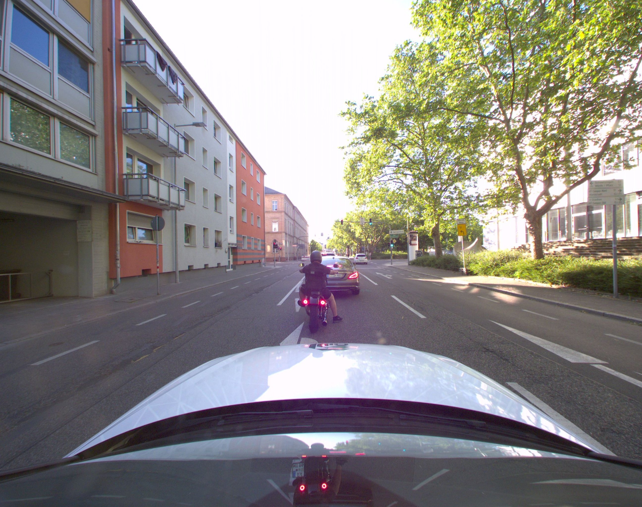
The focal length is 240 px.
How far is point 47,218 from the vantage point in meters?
9.05

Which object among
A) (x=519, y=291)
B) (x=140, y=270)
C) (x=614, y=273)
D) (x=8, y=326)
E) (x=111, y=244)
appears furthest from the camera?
(x=140, y=270)

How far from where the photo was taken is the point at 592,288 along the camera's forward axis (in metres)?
8.10

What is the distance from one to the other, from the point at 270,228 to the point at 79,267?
40291 millimetres

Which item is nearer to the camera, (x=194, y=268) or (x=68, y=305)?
(x=68, y=305)

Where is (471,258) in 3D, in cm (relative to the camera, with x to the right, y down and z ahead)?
(925, 42, 1516)

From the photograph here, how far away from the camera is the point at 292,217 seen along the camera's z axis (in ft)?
198

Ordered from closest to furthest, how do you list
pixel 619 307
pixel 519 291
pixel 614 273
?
pixel 619 307, pixel 614 273, pixel 519 291

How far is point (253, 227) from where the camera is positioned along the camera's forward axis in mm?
26878

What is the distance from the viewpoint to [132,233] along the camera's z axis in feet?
35.9

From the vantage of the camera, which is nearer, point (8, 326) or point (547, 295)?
point (8, 326)

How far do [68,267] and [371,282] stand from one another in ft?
41.2

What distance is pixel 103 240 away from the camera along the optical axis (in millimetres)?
9272

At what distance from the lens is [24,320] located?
19.8 feet

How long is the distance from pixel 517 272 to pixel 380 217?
3924 cm

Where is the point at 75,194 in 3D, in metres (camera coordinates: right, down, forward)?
(-8.12, -1.85, 7.80)

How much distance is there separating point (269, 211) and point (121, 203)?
4016 cm

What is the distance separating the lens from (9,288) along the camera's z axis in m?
8.60

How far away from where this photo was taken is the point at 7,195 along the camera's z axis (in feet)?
22.7

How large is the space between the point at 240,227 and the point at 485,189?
67.8ft

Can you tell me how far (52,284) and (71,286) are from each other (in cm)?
72

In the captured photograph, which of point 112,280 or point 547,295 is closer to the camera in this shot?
point 547,295

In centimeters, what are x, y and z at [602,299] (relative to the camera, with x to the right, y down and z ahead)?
(812, 137, 704)
